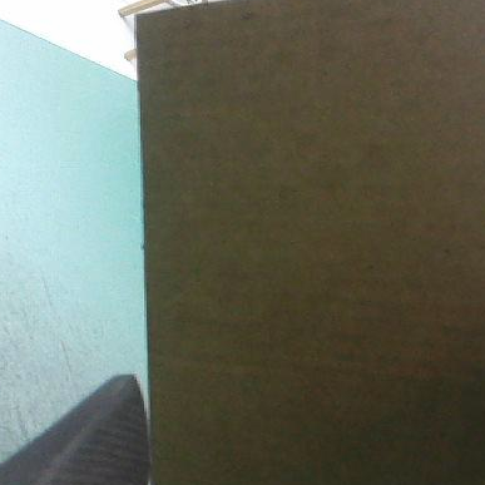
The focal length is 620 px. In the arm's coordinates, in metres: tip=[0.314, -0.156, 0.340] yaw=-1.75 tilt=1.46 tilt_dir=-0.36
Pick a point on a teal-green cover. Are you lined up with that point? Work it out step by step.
Teal-green cover: at (33, 300)
Spot straight below the gripper: left of the image
Error right in the image ≈ 0.047 m
Error up in the image ≈ 0.298 m
Image right, in the arm's axes = (cos(yaw), sin(yaw)) = (cos(-1.75), sin(-1.75)) = (-0.178, -0.984)
Image up, in the arm's axes = (-sin(yaw), cos(yaw)) = (0.984, -0.178)
Move = error right × image right + error up × image up = 0.047 × (-0.178, -0.984) + 0.298 × (0.984, -0.178) = (0.285, -0.099) m
New position = tip + move = (0.314, -0.156) + (0.285, -0.099) = (0.599, -0.255) m
Length of the move = √(0.285² + (-0.099)²) = 0.302 m
Lined up (within 0.02 m)? 0.302 ≥ 0.02, so no
